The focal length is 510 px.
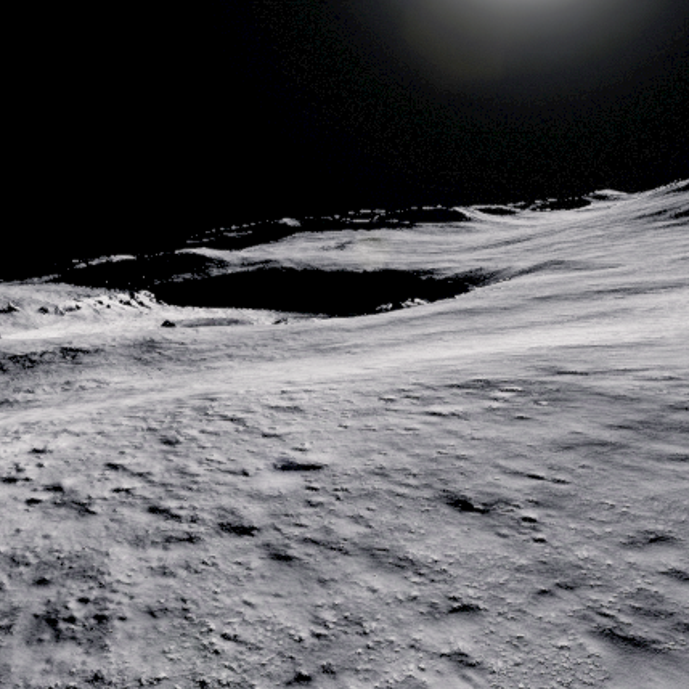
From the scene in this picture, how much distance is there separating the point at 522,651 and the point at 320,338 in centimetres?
4866

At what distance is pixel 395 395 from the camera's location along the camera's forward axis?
20.0m

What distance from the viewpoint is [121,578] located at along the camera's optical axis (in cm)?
971

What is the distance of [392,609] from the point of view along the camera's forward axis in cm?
842

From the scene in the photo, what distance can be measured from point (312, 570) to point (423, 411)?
8883mm

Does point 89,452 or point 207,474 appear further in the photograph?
point 89,452

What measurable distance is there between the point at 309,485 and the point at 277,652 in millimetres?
5155

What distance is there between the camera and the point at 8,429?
22818mm

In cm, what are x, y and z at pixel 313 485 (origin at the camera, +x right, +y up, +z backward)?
(-78, -354, -1275)

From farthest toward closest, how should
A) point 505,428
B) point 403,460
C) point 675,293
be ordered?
point 675,293 > point 505,428 > point 403,460

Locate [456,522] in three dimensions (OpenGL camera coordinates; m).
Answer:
(2.31, -3.72, -10.69)

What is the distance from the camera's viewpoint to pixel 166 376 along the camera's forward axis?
151ft

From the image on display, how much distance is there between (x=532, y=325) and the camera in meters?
44.6

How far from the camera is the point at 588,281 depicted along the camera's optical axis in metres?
69.7

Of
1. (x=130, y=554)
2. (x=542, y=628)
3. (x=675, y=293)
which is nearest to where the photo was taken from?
(x=542, y=628)

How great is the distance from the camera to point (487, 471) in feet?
41.7

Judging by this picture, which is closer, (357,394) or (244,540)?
(244,540)

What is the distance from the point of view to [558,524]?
406 inches

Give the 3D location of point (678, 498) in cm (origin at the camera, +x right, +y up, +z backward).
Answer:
(690, -322, -1080)

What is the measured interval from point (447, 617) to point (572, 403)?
10604 mm

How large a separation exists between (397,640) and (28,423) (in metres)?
23.0

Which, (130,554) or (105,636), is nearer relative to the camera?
(105,636)

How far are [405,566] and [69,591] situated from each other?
628 centimetres
